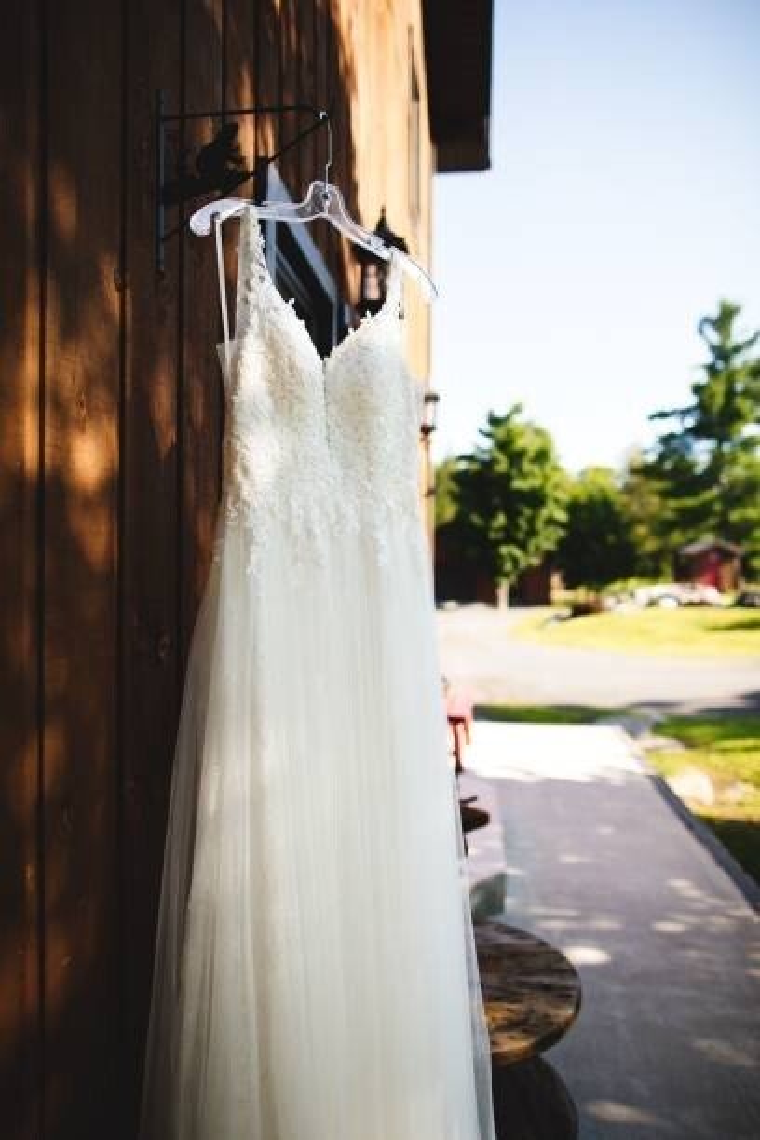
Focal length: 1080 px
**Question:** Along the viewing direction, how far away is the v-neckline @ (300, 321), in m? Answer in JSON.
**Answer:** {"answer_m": 1.84}

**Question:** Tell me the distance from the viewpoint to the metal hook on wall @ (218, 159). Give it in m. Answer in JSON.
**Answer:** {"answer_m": 1.59}

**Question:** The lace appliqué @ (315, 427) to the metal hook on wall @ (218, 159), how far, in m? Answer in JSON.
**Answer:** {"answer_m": 0.42}

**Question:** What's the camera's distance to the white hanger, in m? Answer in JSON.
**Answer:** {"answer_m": 1.79}

